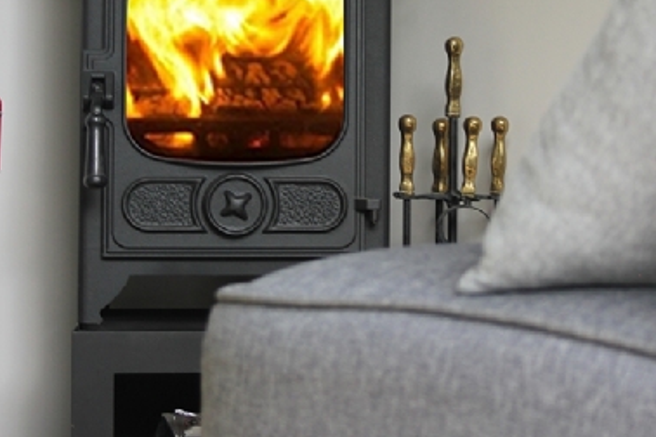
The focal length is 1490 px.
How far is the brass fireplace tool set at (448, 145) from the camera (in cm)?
272.7
